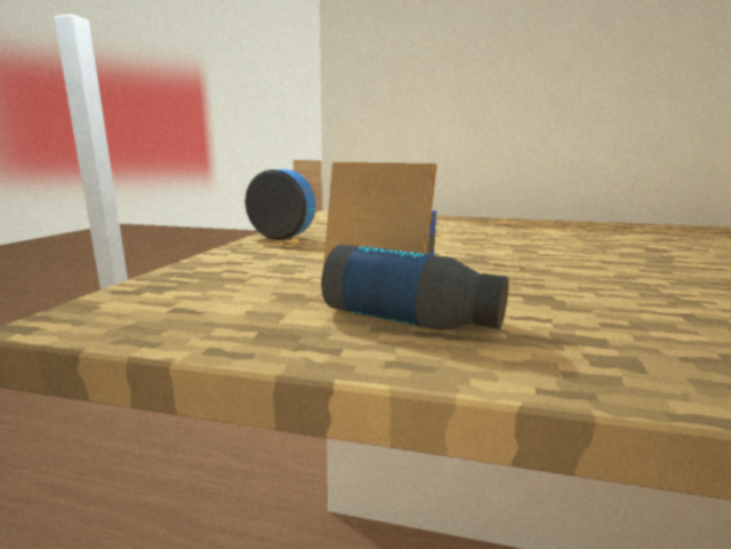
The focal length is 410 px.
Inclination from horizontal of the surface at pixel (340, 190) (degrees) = 80
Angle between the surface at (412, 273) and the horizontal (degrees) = 50
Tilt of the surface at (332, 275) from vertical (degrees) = 19
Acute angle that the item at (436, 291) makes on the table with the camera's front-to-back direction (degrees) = 62
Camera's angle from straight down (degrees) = 74
